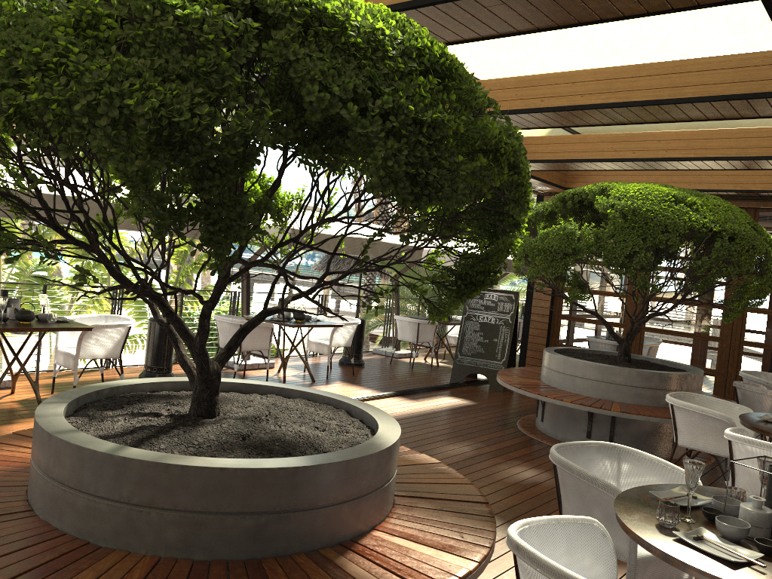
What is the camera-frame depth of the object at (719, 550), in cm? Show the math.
Edge pixels: (684, 531), (764, 567)
Actual size parallel to the image plane ≈ 30.3 cm
Size in the image = √((764 - 684)² + (567 - 531)²) = 88 px
Focal length ≈ 670 px
Distance from the camera = focal length × actual size / size in the image = 670 × 30.3 / 88 = 230.7 cm
